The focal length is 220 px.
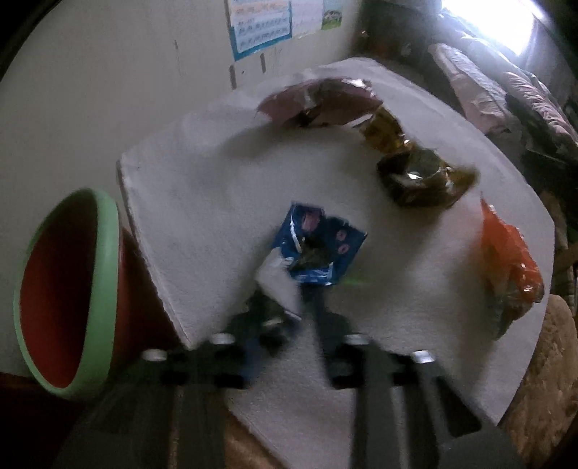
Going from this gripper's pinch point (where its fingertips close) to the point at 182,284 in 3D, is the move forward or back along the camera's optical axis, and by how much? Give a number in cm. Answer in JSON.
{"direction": "forward", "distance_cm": 2.3}

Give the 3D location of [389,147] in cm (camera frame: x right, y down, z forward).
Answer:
(10.6, -10.1, 19.9)

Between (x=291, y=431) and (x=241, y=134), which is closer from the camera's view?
(x=291, y=431)

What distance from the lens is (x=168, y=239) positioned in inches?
6.68

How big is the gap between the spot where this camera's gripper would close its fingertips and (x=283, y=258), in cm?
2.6

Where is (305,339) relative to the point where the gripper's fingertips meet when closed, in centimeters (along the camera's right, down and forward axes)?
(1.1, 2.9, 0.8)

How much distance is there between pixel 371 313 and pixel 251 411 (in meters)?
0.108

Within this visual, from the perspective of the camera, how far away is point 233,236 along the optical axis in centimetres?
17.1

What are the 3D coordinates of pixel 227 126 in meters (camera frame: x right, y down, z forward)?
(-0.075, -0.141, 0.234)

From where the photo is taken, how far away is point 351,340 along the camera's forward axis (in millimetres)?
81

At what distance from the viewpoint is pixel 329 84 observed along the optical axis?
0.204 metres

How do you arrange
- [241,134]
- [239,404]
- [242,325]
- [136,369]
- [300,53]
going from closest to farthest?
[136,369] → [242,325] → [239,404] → [241,134] → [300,53]

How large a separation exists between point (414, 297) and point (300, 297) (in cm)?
9.3

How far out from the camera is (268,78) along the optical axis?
2.203ft

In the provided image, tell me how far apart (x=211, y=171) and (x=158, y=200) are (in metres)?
0.061

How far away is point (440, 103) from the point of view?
0.941 ft

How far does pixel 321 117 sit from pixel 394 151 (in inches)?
3.60

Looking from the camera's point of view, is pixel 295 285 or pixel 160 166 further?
pixel 160 166

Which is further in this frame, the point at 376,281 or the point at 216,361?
the point at 376,281

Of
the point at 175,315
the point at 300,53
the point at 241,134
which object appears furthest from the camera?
the point at 300,53

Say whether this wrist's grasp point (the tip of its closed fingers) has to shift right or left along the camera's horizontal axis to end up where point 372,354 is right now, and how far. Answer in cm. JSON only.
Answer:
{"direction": "right", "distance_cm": 3.2}

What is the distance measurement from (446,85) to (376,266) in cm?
189.0

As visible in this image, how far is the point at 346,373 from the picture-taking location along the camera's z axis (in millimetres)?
70

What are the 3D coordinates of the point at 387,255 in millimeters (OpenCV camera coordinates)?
(78, 9, 163)

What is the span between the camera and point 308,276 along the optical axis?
130mm

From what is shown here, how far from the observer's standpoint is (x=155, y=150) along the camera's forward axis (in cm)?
22.4

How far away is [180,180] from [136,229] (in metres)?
0.066
